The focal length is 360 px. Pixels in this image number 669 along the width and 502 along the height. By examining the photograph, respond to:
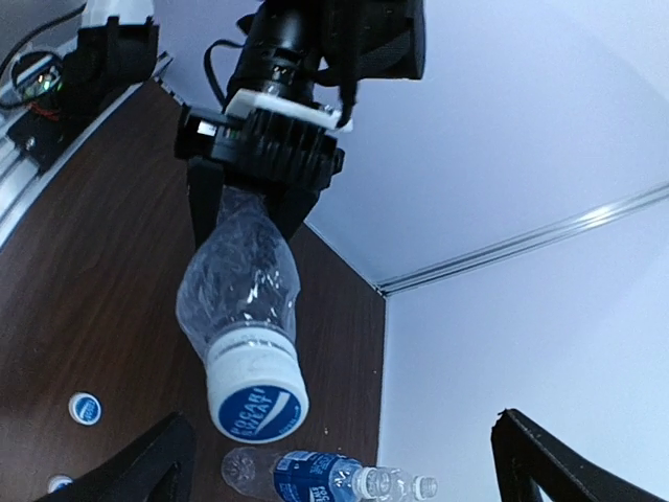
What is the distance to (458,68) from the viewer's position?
1.554ft

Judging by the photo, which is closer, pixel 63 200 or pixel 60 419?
pixel 60 419

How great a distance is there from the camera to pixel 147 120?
43.0cm

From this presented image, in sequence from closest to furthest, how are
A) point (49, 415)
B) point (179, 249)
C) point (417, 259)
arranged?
point (49, 415) → point (179, 249) → point (417, 259)

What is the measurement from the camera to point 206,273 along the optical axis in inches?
5.25

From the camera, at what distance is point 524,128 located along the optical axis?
1.747 ft

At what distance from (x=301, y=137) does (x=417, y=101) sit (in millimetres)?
432

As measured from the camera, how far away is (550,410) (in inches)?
20.40

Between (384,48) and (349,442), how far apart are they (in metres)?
0.608

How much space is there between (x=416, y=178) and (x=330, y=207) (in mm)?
188

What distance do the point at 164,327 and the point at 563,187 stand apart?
2.412 feet

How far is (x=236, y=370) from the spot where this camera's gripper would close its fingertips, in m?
0.037

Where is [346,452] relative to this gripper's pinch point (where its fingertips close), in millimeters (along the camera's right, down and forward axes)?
(11, 306, 468)

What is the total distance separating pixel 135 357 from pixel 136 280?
0.087 metres

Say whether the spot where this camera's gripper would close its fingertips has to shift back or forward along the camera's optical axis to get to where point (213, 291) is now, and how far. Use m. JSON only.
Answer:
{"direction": "forward", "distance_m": 0.034}

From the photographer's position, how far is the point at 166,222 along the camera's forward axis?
41.9 cm

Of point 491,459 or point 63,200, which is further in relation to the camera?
point 491,459

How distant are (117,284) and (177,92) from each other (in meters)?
0.373

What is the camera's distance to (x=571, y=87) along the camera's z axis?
1.489 feet

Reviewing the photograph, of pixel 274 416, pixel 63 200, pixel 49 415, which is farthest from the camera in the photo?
pixel 63 200

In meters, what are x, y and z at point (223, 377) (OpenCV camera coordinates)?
(-0.033, 0.036, 0.093)

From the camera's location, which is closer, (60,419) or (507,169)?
(60,419)

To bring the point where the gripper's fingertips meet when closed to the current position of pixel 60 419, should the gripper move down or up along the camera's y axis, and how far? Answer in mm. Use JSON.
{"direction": "down", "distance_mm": 106}

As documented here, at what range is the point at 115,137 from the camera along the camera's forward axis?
0.378 m

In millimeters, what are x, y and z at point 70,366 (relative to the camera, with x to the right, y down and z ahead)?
(-262, 114, 263)

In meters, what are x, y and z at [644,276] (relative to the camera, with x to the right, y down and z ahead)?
(0.609, 0.055, 0.525)

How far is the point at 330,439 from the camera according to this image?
0.539 m
